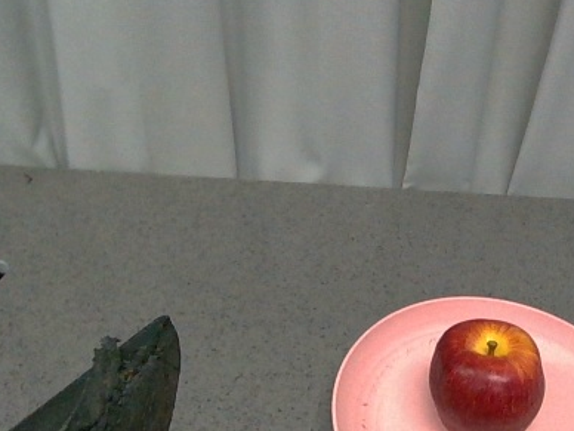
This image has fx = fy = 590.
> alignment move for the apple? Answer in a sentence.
You point straight at the apple after moving 7 centimeters to the right and 20 centimeters down.
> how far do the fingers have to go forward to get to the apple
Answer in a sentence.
Along the tool axis, the apple sits beyond the tool tip by 19 centimeters.
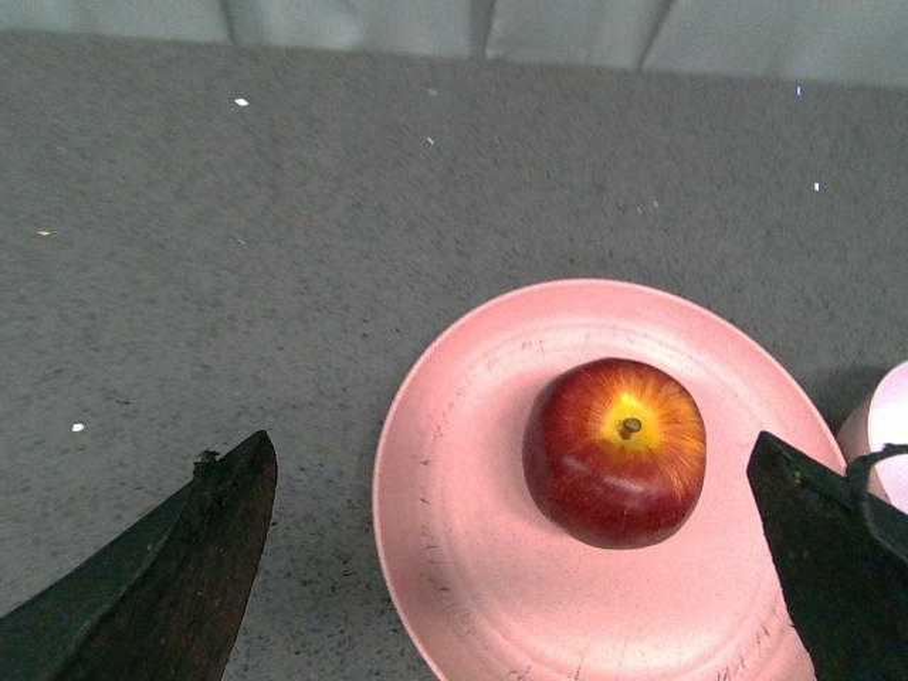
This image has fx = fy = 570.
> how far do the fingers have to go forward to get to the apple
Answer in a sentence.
Along the tool axis, the apple sits beyond the tool tip by 10 centimeters.
